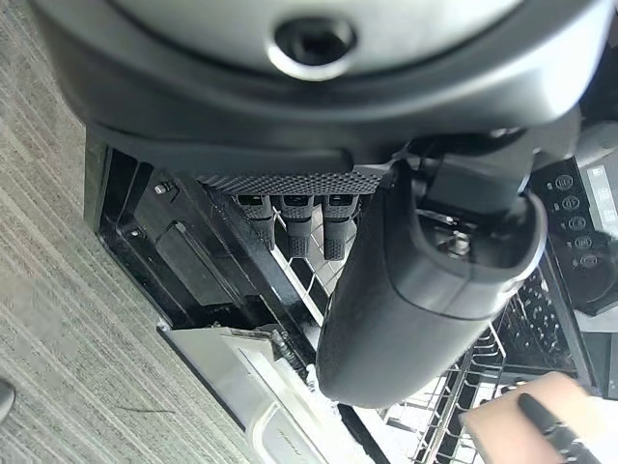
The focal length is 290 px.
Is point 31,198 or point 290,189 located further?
point 31,198

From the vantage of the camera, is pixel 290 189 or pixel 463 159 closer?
pixel 463 159

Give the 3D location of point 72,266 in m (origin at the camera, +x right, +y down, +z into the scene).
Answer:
(-0.460, 0.042, 0.541)

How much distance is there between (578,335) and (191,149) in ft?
1.833

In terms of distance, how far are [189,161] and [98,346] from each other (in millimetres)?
654

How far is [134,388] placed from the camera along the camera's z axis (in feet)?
1.878

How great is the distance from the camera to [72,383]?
52.0cm

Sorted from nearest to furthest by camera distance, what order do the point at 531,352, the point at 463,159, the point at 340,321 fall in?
the point at 463,159 → the point at 340,321 → the point at 531,352

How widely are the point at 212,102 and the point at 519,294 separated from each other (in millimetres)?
513

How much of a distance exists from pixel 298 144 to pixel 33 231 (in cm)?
67.8

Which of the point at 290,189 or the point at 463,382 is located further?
the point at 463,382

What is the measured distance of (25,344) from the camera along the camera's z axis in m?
0.491

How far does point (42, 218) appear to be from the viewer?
0.524m

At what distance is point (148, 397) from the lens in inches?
22.94

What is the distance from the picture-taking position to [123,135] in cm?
6.1

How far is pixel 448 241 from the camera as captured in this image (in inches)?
2.61

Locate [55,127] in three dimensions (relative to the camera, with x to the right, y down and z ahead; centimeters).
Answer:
(-50.4, -22.0, 55.0)

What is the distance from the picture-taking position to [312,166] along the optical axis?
0.224ft

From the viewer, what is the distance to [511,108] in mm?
53

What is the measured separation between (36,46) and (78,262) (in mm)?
420

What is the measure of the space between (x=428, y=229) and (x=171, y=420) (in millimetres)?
728

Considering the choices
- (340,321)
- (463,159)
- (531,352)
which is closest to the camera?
(463,159)

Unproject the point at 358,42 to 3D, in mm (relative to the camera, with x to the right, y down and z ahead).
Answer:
(6, -33, 48)
